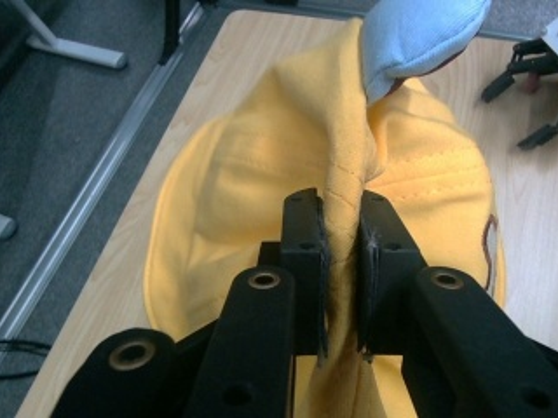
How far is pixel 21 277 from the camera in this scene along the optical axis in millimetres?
1249

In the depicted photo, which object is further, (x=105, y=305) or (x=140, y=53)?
(x=140, y=53)

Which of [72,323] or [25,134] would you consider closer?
[72,323]

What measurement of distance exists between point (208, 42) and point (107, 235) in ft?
2.79

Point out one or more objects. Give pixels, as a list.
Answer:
- blue knob (415, 33)

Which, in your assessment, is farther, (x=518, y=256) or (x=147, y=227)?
(x=147, y=227)

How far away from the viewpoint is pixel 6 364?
1.14 m

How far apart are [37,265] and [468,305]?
1454mm

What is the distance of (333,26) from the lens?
1.922 feet

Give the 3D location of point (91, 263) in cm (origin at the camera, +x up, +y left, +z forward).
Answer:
(-17.4, 59.0, 122.2)

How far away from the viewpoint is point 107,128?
4.728 feet

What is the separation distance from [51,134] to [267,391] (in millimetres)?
1699

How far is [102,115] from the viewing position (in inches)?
57.96

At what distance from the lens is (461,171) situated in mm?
142

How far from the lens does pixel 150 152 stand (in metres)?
1.36

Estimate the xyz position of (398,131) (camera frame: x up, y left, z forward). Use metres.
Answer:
(0.030, -0.047, 0.146)

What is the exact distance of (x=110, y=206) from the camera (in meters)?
1.30

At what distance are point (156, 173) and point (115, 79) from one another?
3.937ft
